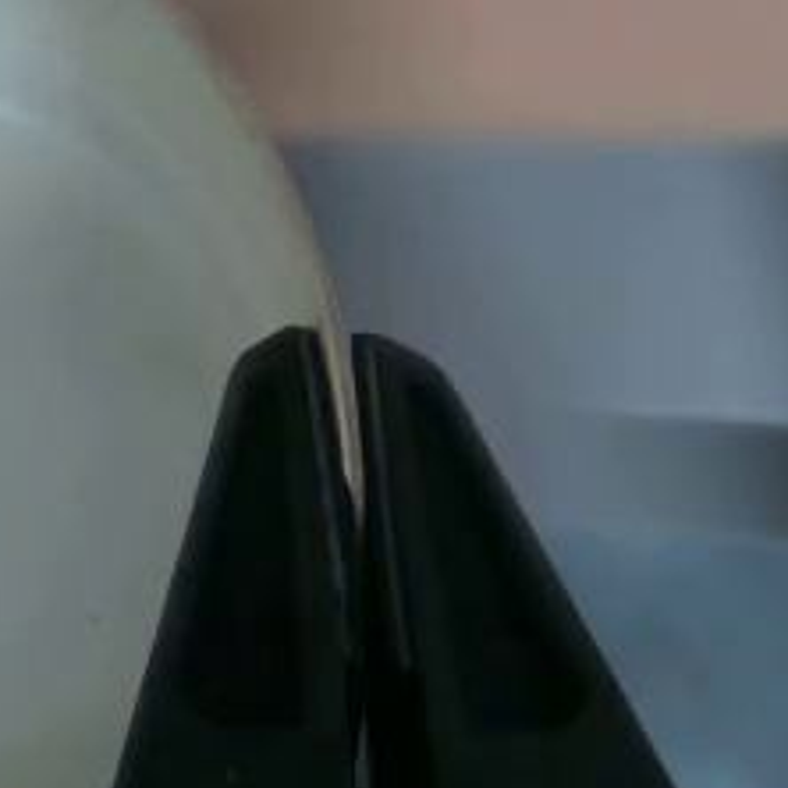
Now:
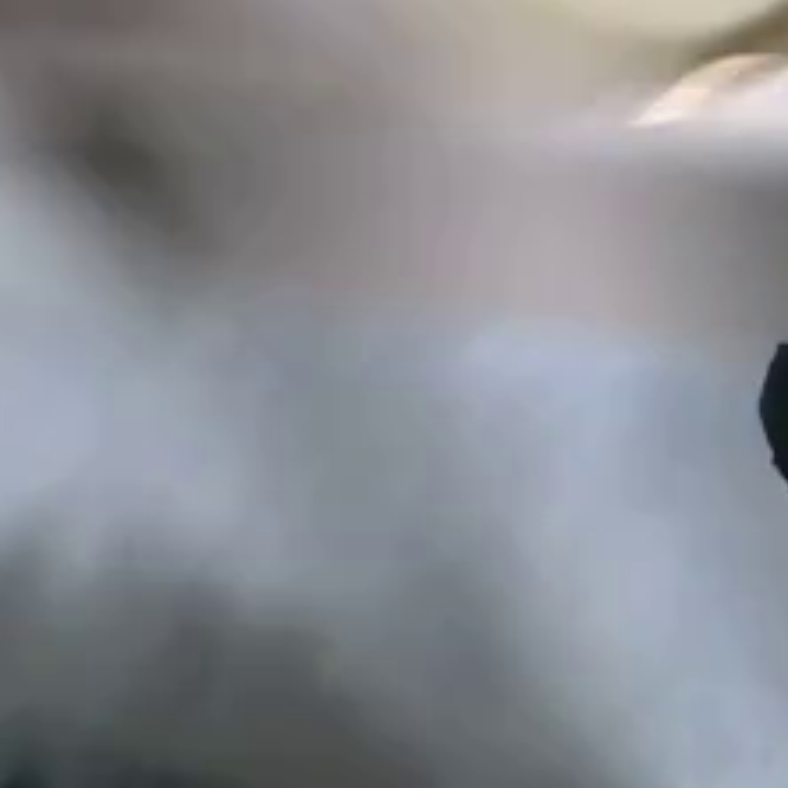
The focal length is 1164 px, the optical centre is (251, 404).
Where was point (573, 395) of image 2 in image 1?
[600, 557]
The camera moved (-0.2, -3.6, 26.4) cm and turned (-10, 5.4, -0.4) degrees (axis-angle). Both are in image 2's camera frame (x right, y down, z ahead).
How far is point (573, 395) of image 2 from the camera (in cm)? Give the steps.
Same point in image 1: (600, 557)
Lens distortion: small
Without the rotation = (600, 557) rotated by (10, -5.4, 0.4) degrees = (481, 354)
Parallax in x = 481 - 573 = -92 px
Pixels from centre = 481 - 251 = 230 px
Depth = (focal length * move right - pixels from centre * move ahead) / parallax = (1164 * (-0.2) - 230 * 26.4) / (-92) = (-232.8 - 6072) / (-92) = -6304.8 / (-92) = 68.5 cm
